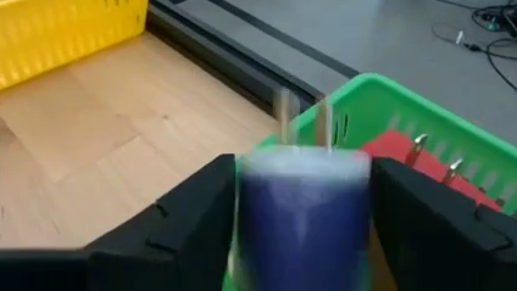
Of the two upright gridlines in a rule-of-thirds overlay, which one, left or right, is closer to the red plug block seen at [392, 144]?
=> right
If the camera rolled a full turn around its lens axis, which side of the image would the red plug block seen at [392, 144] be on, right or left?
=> right
